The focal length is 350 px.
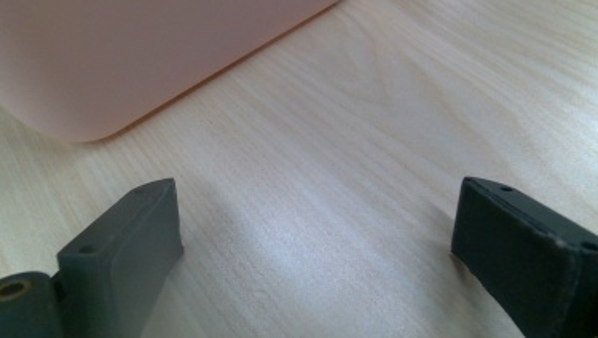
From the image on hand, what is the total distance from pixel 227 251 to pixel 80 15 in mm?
74

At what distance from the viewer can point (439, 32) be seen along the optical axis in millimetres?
153

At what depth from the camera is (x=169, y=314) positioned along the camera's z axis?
0.094 m

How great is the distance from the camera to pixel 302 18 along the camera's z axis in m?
0.149

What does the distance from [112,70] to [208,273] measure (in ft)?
0.222

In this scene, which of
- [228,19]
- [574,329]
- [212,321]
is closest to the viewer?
[574,329]

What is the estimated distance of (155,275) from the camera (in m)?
0.076

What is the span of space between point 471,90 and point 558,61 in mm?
42

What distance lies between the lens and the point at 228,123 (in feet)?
0.419

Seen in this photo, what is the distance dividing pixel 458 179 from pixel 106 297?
0.350 ft

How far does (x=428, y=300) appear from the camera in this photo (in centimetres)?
9.8

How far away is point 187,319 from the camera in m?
0.094

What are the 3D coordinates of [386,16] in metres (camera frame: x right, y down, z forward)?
(0.039, -0.068, 0.158)

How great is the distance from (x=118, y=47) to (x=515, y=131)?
135mm

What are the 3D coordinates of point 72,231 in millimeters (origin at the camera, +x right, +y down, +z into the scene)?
(-71, 20, 106)

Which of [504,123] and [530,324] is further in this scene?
[504,123]

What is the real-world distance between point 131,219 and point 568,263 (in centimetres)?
8.2

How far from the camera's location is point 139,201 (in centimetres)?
7.7

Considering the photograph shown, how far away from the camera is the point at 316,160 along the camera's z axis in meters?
0.120

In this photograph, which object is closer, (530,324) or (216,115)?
(530,324)

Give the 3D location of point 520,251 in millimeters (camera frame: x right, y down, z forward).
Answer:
(45, 17, 71)

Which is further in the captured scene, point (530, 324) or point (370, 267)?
point (370, 267)

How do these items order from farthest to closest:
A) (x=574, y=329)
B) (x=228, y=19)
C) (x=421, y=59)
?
(x=421, y=59) > (x=228, y=19) > (x=574, y=329)
